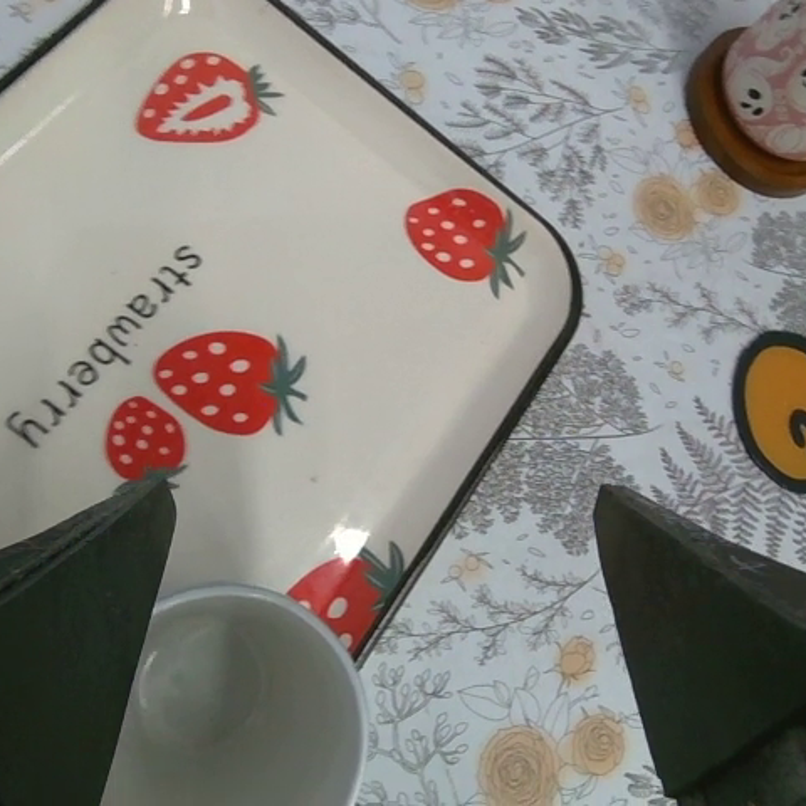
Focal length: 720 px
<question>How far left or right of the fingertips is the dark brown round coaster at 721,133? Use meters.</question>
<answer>0.193 m to the right</answer>
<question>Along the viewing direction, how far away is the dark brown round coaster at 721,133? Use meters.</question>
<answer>0.415 m</answer>
